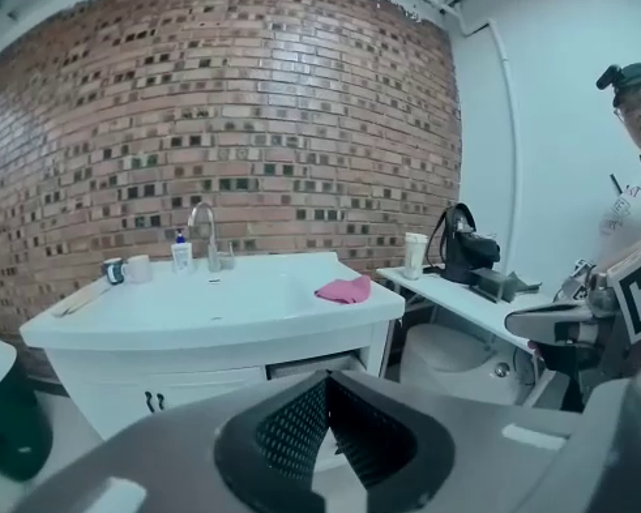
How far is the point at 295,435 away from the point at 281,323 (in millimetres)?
314

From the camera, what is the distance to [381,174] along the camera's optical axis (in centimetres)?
94.3

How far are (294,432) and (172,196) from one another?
902mm

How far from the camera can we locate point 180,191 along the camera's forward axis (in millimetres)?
690

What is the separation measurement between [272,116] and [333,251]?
0.654 meters

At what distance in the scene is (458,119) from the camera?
41.33 inches

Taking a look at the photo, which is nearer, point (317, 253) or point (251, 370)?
point (251, 370)

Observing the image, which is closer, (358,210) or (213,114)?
(213,114)

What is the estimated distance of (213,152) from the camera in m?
0.701

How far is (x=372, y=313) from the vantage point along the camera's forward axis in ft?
1.416

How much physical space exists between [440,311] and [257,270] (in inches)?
48.73

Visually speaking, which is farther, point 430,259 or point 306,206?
point 430,259

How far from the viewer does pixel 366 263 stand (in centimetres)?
101.3

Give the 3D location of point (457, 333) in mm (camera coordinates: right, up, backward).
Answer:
(750, -409, -887)

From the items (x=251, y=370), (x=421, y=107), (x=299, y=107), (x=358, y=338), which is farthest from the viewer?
(x=421, y=107)

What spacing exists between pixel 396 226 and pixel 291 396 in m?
1.071

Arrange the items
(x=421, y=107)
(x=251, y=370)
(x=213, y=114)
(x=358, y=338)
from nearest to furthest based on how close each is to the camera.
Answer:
(x=251, y=370) < (x=358, y=338) < (x=213, y=114) < (x=421, y=107)

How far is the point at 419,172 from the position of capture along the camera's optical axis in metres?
1.016

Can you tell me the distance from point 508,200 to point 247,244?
1.381 m

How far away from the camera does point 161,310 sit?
1.307ft

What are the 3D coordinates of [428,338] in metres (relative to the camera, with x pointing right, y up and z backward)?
(0.556, -0.415, -0.873)

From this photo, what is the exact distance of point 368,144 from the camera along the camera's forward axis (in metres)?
0.893

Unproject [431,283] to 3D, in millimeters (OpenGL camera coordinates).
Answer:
(467, -109, -754)
